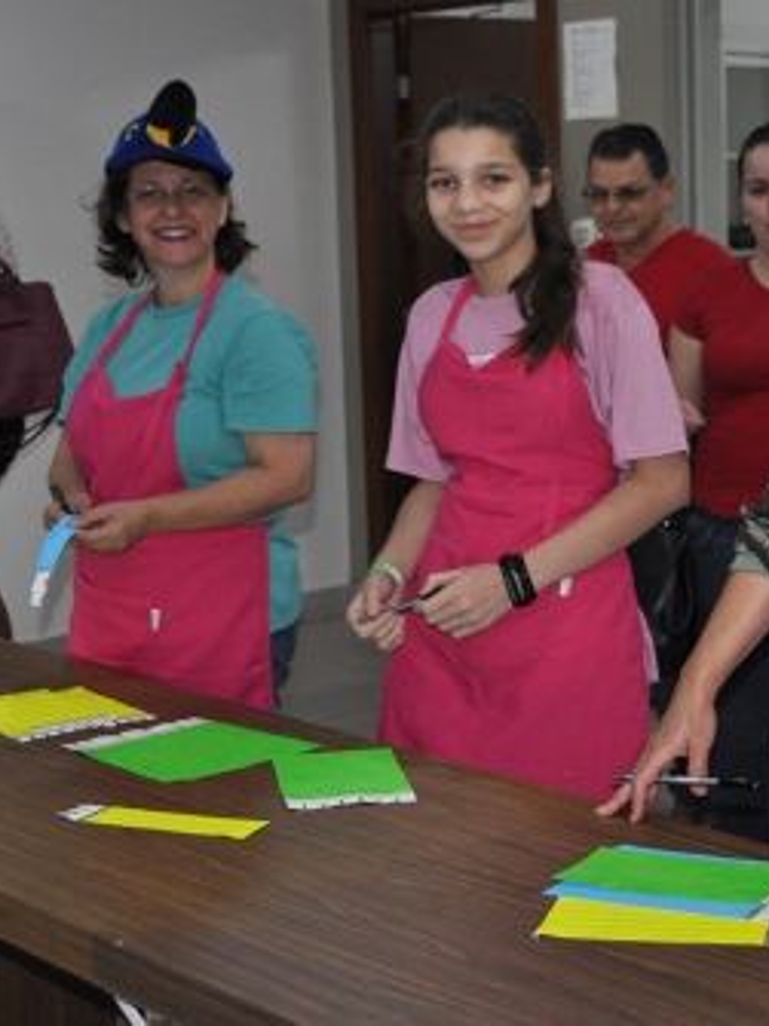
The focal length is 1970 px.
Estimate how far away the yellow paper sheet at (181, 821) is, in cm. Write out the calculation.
Opposite edges: (68, 812), (260, 831)
Real size: about 20.8 cm
Size in pixels = sqrt((260 - 68)^2 + (831 - 812)^2) = 193 px
Depth = focal length * real size / size in pixels = 1970 * 20.8 / 193 = 212.3 cm
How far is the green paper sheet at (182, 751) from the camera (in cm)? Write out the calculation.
Opposite edges: (77, 751), (317, 743)
Real size: about 29.7 cm
Size in pixels = sqrt((317 - 77)^2 + (751 - 743)^2) = 240 px
Depth = focal length * real size / size in pixels = 1970 * 29.7 / 240 = 243.8 cm
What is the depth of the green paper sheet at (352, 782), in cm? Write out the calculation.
Opposite edges: (276, 783), (406, 775)
Real size: about 15.0 cm
Size in pixels = sqrt((406 - 276)^2 + (783 - 775)^2) = 130 px
Depth = focal length * real size / size in pixels = 1970 * 15.0 / 130 = 227.3 cm
